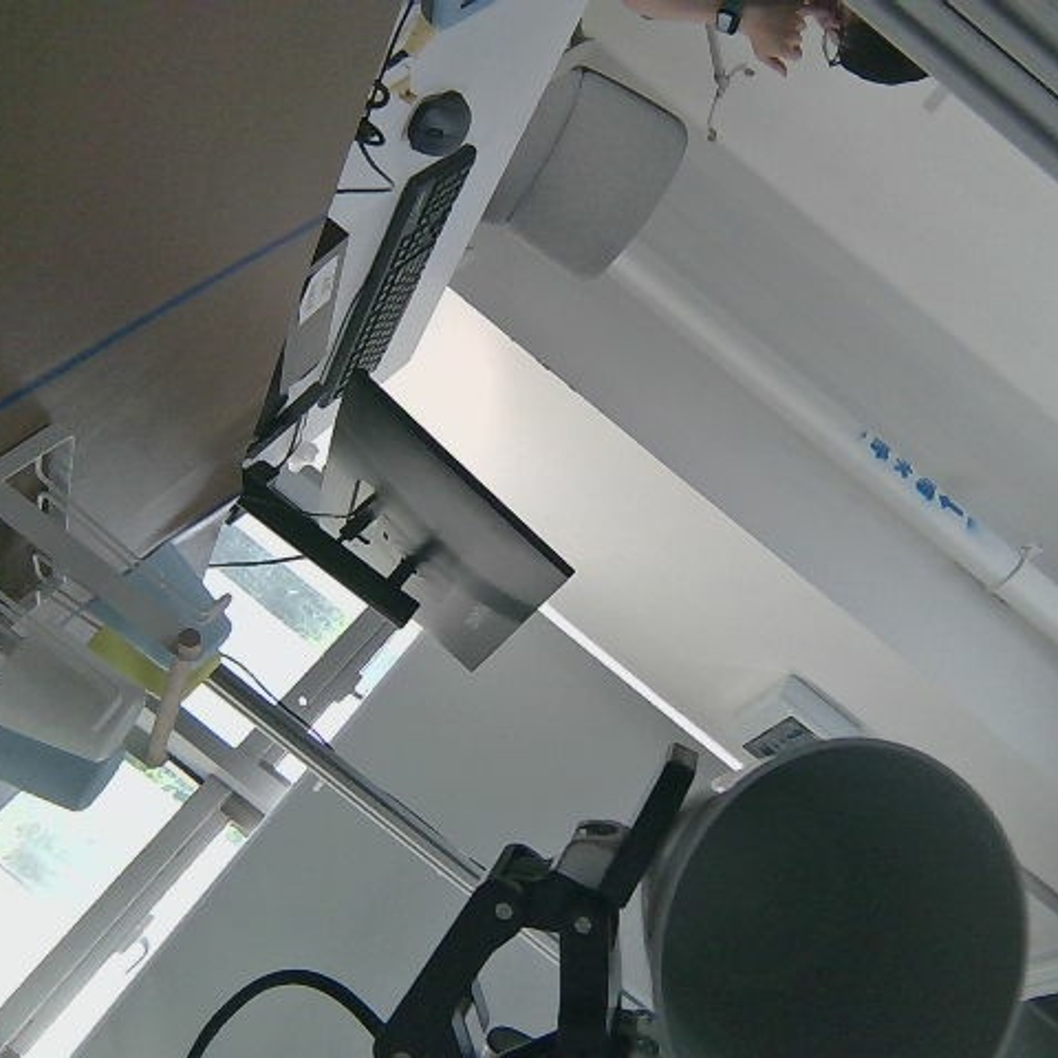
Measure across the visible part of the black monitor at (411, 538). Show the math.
True size ≈ 30.8 cm
Edges: (328, 461), (512, 632)
Size in pixels = √((512 - 328)² + (632 - 461)²) = 251 px
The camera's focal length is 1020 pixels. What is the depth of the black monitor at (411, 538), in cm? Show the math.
Distance = focal length · true size / size in pixels = 1020 · 30.8 / 251 = 125.2 cm
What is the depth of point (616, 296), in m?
2.622
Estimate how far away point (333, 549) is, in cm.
126.7
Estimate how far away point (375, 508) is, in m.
1.263
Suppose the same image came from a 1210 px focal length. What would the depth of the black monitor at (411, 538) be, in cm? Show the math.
Distance = focal length · true size / size in pixels = 1210 · 30.8 / 251 = 148.5 cm
